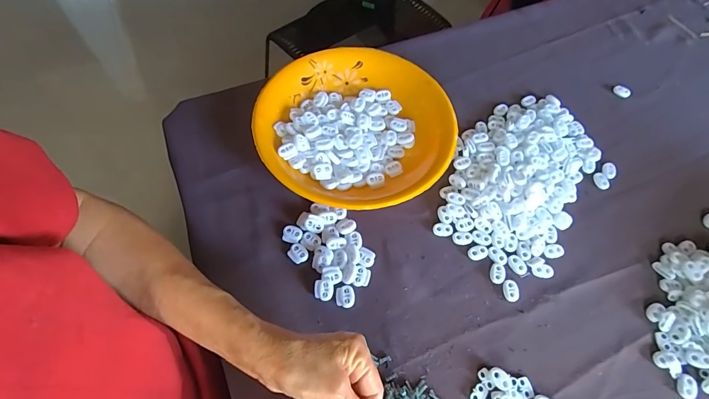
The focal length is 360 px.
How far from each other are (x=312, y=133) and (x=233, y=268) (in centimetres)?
18.1

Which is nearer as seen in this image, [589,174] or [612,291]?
[612,291]

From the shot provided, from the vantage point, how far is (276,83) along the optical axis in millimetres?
468

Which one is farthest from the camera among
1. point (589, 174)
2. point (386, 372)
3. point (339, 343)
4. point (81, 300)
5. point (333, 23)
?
point (333, 23)

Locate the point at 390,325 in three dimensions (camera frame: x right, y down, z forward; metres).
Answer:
(0.036, 0.128, 0.366)

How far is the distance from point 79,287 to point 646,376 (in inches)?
19.50

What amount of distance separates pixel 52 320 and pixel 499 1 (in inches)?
39.54

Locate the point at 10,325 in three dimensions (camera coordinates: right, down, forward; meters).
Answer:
(-0.171, 0.063, 0.180)

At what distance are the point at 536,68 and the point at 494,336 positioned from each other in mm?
412

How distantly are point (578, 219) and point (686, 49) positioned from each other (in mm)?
425

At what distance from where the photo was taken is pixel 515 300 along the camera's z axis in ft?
1.26

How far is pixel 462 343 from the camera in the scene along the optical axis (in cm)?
36.3

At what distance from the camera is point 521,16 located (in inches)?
23.55

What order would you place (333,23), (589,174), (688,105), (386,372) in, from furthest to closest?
1. (333,23)
2. (688,105)
3. (589,174)
4. (386,372)

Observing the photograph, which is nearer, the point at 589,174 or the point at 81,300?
the point at 81,300

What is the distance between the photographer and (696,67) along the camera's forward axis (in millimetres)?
575

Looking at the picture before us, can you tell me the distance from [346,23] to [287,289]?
0.71 m

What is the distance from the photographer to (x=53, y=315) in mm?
203

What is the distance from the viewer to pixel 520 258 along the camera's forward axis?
15.93 inches

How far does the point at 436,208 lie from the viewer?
16.96 inches

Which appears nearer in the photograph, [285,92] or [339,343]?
[339,343]

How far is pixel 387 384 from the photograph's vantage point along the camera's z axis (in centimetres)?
33.8

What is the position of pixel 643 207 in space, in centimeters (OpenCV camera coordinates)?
(36.0, 1.0, 45.0)
